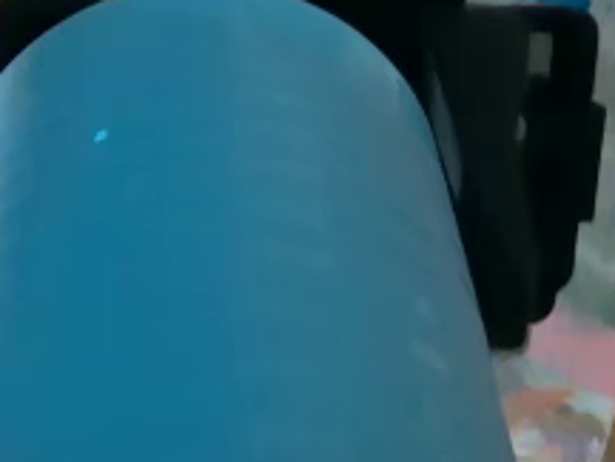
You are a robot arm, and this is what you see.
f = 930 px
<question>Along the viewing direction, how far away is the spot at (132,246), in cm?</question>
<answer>It's roughly 8.7 centimeters from the lens.</answer>
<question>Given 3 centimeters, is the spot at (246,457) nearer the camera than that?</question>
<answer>No.</answer>
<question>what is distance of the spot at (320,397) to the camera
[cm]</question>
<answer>I'd say 7.6 centimeters.</answer>
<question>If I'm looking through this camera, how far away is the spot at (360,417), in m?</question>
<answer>Roughly 0.077 meters from the viewpoint.</answer>
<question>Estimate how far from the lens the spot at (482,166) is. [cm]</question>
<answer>About 14.1 centimeters.</answer>
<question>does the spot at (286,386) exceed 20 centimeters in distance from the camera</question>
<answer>No.</answer>
